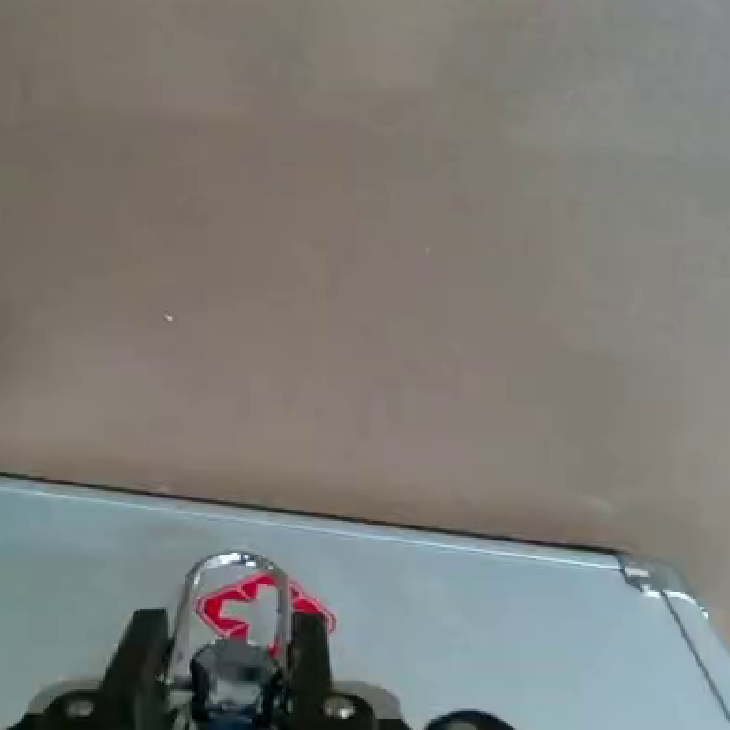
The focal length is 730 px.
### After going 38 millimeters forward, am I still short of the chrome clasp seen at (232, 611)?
no

